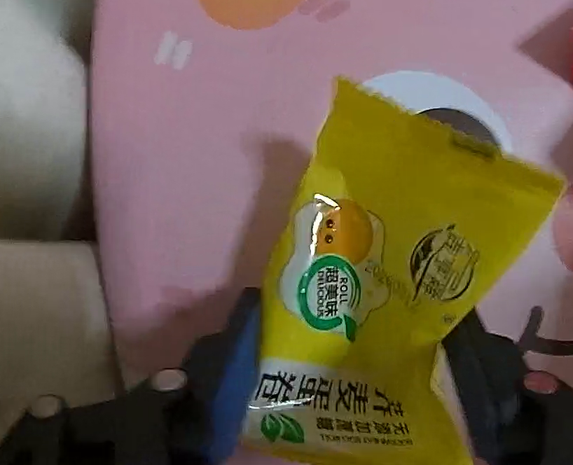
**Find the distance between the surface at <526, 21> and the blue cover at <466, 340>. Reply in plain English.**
This photo doesn't show any blue cover.

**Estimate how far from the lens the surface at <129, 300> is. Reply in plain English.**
Depth: 4.8 inches.

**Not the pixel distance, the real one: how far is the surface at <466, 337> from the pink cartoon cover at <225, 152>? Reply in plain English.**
Around 3.2 inches.

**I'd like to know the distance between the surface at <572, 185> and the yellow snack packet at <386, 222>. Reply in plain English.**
I'd say 2.8 inches.

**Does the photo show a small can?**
no

